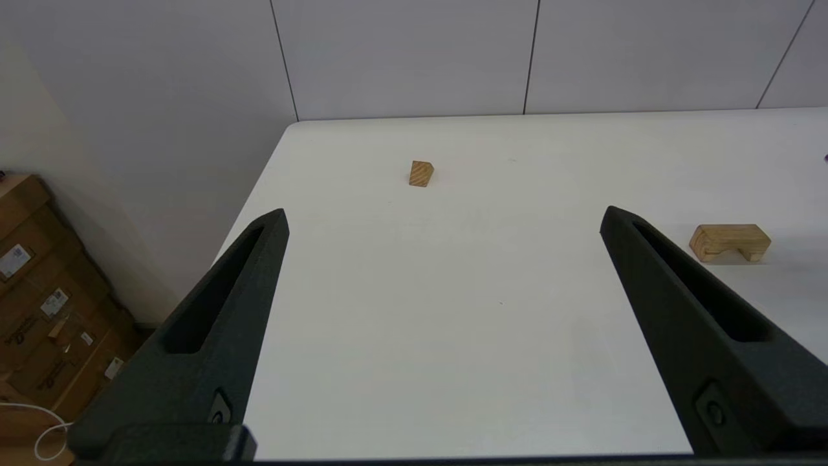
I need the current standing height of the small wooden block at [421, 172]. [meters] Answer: 0.017 m
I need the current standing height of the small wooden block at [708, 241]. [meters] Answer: 0.039 m
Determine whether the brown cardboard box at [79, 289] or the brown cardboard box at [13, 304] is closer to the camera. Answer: the brown cardboard box at [13, 304]
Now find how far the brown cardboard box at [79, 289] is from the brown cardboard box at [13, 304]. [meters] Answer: 0.172 m
